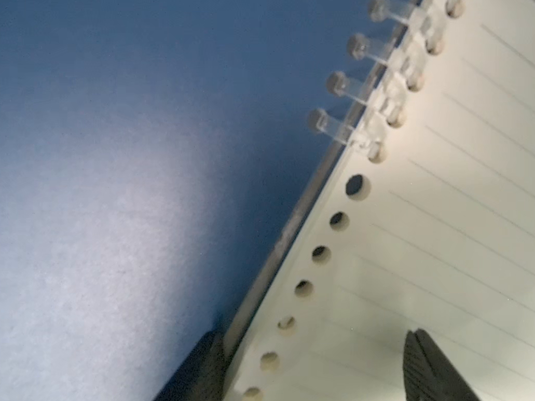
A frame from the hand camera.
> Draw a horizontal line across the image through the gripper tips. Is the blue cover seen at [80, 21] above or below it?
Above.
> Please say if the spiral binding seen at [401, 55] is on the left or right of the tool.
Right.
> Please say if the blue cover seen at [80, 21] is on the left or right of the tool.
Left.
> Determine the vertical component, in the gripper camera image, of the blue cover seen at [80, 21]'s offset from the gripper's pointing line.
7.7 cm up.
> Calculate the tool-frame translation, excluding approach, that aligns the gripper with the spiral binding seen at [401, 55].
2.4 cm right, then 6.8 cm up.
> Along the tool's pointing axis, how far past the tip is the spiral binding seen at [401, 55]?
3.1 cm.
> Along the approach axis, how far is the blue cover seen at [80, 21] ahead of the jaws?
1.9 cm.
